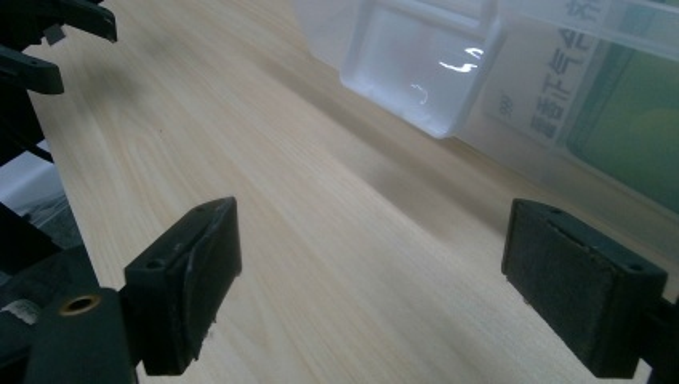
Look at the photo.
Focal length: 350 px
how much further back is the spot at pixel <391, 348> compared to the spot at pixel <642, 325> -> 9.3 cm
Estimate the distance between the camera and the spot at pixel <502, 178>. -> 18.5 cm
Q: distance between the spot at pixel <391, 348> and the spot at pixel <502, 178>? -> 10.4 cm
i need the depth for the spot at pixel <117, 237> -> 22.9 cm
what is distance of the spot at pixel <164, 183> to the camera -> 24.6 cm
